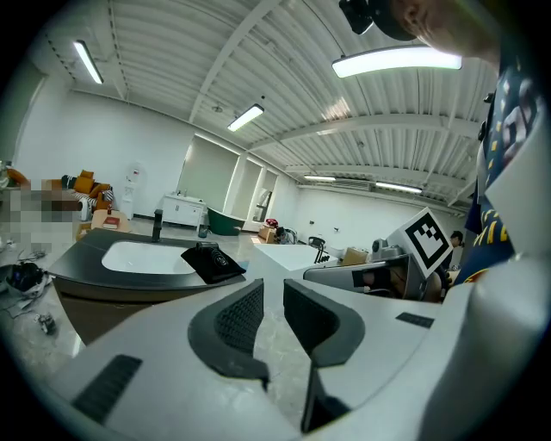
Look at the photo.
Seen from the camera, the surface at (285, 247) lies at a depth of 210.6 cm.
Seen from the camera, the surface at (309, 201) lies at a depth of 566.0 cm.
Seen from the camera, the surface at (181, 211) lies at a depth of 282.7 cm.
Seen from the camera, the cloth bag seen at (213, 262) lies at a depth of 61.4 cm.
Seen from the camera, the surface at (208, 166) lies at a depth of 352.2 cm.
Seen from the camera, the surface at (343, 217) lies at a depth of 456.6 cm.
